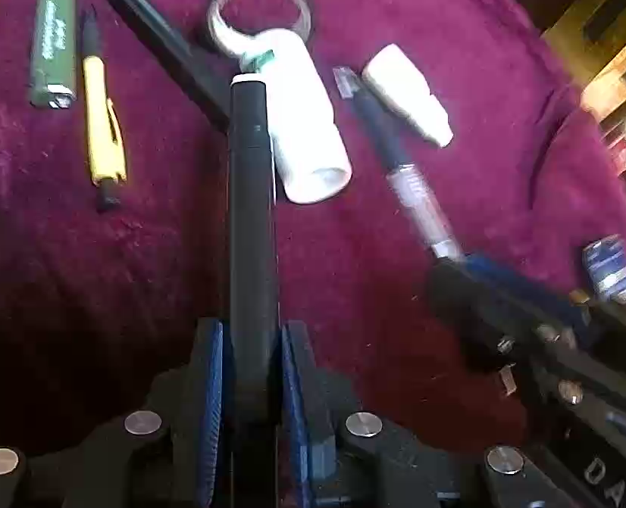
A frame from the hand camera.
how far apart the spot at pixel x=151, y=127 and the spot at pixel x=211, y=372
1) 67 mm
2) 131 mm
2
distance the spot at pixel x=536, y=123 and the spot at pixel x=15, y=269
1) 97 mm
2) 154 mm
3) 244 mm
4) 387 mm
4
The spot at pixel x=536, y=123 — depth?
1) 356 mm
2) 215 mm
1
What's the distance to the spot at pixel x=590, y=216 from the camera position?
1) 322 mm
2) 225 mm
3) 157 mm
1
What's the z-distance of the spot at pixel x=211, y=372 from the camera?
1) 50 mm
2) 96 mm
2
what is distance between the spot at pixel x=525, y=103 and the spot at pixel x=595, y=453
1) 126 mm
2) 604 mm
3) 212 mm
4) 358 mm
4
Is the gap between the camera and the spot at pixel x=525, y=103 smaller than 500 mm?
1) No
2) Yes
2
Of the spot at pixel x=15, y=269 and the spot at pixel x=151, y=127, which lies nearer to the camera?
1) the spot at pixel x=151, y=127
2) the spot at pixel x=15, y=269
2
